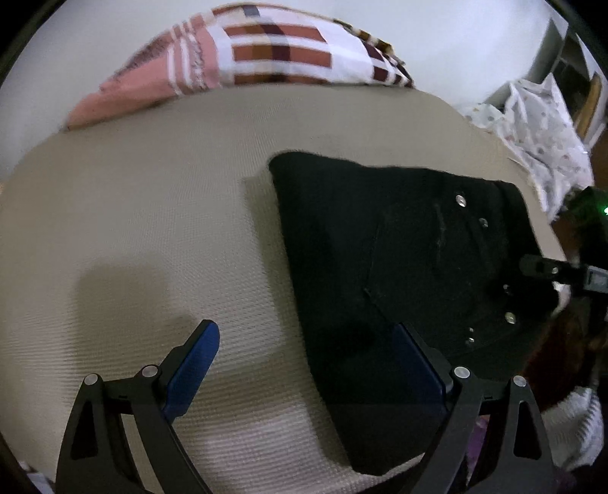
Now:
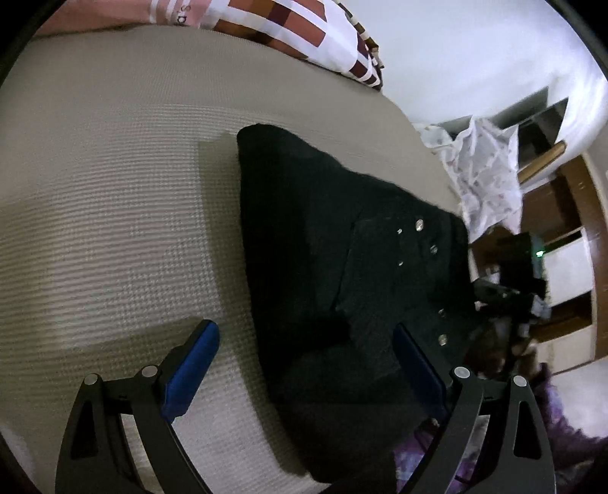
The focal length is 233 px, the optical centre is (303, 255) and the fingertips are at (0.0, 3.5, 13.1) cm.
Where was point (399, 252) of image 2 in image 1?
[440, 234]
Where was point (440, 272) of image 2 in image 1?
[496, 245]
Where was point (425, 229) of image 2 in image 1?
[469, 204]
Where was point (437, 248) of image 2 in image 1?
[488, 221]
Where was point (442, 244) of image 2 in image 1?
[494, 216]
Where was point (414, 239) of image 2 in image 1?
[459, 218]
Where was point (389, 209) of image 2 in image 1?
[421, 193]
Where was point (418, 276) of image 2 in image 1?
[468, 256]
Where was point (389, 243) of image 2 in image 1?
[425, 226]
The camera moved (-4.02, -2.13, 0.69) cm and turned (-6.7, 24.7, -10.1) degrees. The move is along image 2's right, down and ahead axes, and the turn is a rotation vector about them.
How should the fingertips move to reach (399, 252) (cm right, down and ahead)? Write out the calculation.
In image 1: (440, 234)
Lens distortion: too large to triangulate
Depth ~ 17.1 cm
Right of the camera ~ 7.5 cm
Down from the camera ~ -0.3 cm
From the fingertips = (right, down, depth) - fingertips = (7.5, -0.3, 17.1) - (0.0, 3.5, 13.1) = (7.5, -3.8, 4.0) cm
Between the fingers? no
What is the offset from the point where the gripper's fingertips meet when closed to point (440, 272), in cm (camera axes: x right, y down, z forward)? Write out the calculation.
In image 1: (496, 245)
Lens distortion: too large to triangulate
Depth ~ 20.5 cm
Right of the camera ~ 13.7 cm
Down from the camera ~ 1.7 cm
From the fingertips = (right, down, depth) - fingertips = (13.7, 1.7, 20.5) - (0.0, 3.5, 13.1) = (13.7, -1.8, 7.4) cm
Between the fingers? no
